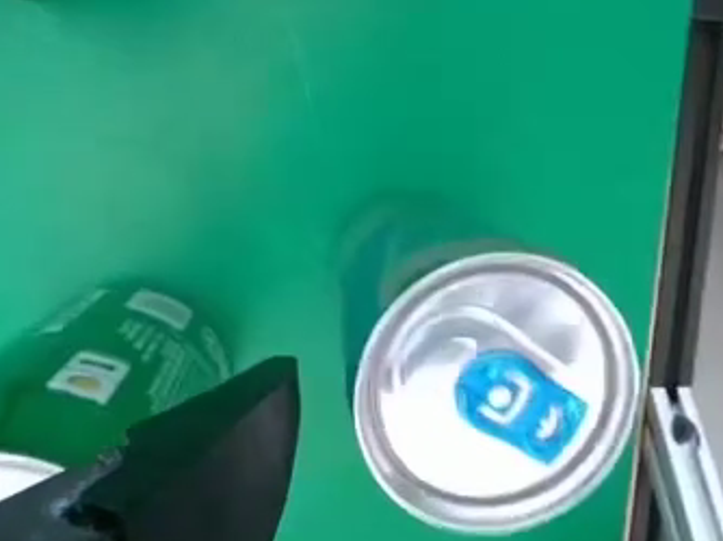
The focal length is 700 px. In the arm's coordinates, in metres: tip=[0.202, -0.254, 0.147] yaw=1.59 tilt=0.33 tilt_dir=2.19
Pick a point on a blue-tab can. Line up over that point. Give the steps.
Blue-tab can: at (494, 414)
Where the gripper would land: (502, 384)
Gap right in the image ≈ -0.001 m
Gap up in the image ≈ -0.004 m
Image right, in the arm's axes = (cos(yaw), sin(yaw)) = (cos(1.59), sin(1.59)) = (-0.019, 1.000)
Image up, in the arm's axes = (-sin(yaw), cos(yaw)) = (-1.000, -0.019)
Move = gap right * image right + gap up * image up = -0.001 * (-0.019, 1.000) + (-0.004) * (-1.000, -0.019) = (0.004, -0.001) m
Target = tip + move = (0.202, -0.254) + (0.004, -0.001) = (0.206, -0.255) m
Length of the move = sqrt(0.004^2 + (-0.001)^2) = 0.004 m
Lined up before the move (within 0.02 m)? 0.004 < 0.02, so yes
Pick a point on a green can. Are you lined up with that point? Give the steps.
Green can: at (96, 362)
Where the gripper would land: (502, 384)
Gap right in the image ≈ -0.072 m
Gap up in the image ≈ -0.007 m (measured parallel to the ground, though from here the point appears above the landing spot)
Image right, in the arm's axes = (cos(yaw), sin(yaw)) = (cos(1.59), sin(1.59)) = (-0.019, 1.000)
Image up, in the arm's axes = (-sin(yaw), cos(yaw)) = (-1.000, -0.019)
Move = gap right * image right + gap up * image up = -0.072 * (-0.019, 1.000) + (-0.007) * (-1.000, -0.019) = (0.008, -0.072) m
Target = tip + move = (0.202, -0.254) + (0.008, -0.072) = (0.210, -0.326) m
Length of the move = sqrt(0.008^2 + (-0.072)^2) = 0.072 m
Lined up (within 0.02 m)? 0.072 >= 0.02, so no
